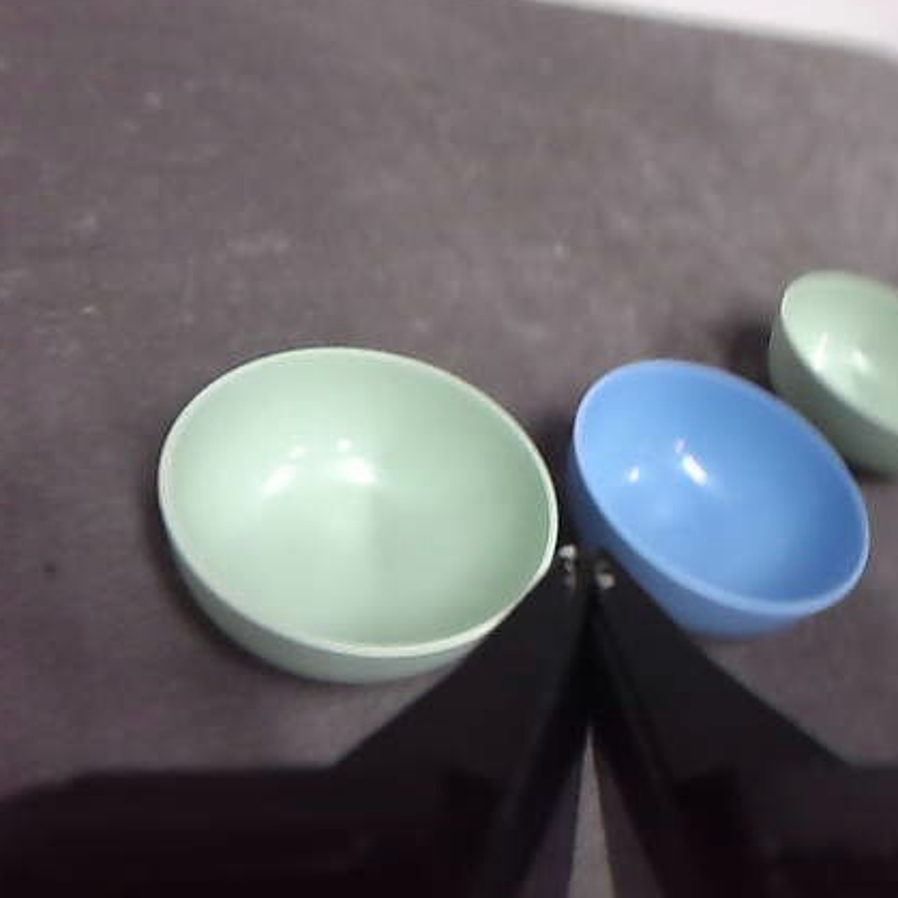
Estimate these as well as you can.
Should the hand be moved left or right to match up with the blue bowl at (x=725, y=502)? Right
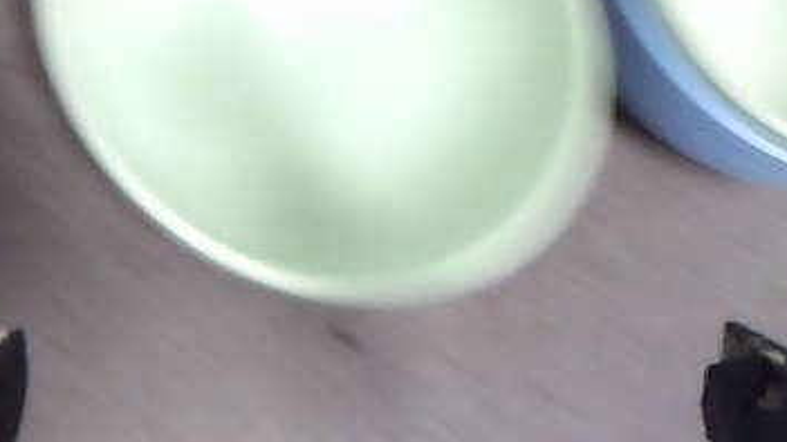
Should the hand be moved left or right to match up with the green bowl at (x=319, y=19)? Left
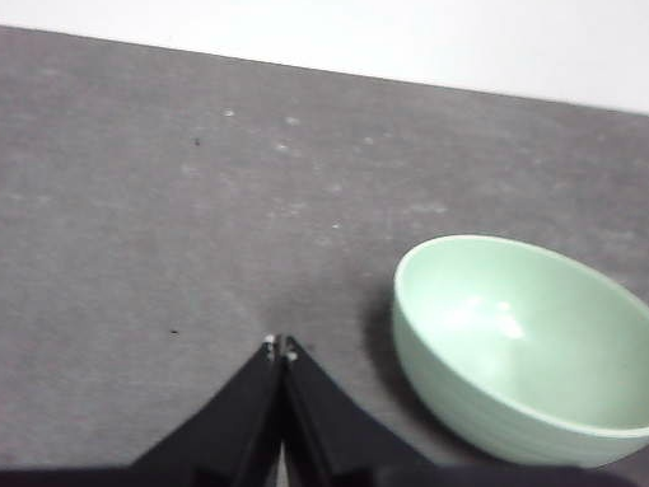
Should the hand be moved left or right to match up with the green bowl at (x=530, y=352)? Right
